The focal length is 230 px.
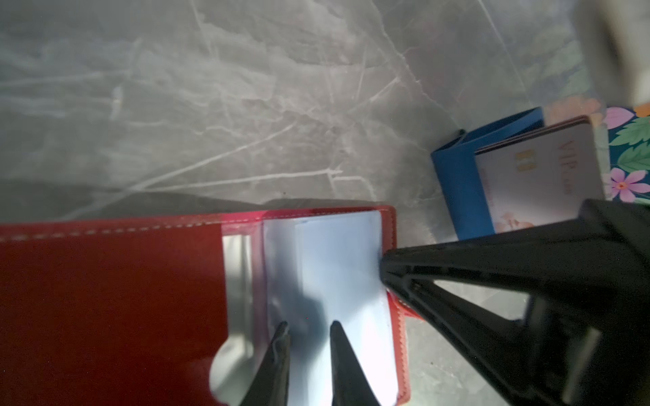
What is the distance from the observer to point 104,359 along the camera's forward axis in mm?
74

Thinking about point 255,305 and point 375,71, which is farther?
point 375,71

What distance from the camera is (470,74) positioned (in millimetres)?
182

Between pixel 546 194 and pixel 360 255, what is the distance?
0.392 ft

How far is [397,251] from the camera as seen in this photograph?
0.114 metres

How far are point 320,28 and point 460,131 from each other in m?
0.127

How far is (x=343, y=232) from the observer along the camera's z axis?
0.362ft

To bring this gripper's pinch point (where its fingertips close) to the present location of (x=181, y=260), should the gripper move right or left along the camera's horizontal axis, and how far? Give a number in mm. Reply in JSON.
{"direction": "left", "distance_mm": 50}

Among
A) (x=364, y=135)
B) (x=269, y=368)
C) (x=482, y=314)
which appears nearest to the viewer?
(x=269, y=368)

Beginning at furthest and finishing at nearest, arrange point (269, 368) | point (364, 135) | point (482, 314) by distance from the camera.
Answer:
point (364, 135), point (482, 314), point (269, 368)

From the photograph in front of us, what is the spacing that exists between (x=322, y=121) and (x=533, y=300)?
106mm

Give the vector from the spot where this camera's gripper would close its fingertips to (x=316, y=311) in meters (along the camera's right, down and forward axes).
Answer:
(-0.001, -0.005, 0.006)

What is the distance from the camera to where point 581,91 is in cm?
32.0

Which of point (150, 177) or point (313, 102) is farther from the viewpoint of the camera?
point (313, 102)

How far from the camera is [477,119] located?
0.609 feet

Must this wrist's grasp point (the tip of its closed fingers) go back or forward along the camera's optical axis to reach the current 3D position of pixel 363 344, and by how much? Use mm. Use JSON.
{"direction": "forward", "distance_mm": 21}

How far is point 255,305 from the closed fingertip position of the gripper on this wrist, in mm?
28

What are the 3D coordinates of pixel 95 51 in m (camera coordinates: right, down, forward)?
(-0.072, -0.047, 0.074)

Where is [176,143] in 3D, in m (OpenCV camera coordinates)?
(-0.052, -0.021, 0.084)

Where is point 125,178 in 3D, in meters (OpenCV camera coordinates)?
(-0.065, -0.008, 0.077)

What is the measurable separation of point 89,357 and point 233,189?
0.221 feet

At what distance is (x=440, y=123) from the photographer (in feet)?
0.530

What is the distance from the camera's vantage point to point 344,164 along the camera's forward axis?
0.395ft

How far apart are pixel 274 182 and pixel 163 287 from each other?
56 mm

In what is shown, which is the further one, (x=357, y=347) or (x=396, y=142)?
(x=396, y=142)

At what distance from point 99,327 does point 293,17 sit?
0.139 m

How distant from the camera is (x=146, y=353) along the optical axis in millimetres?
79
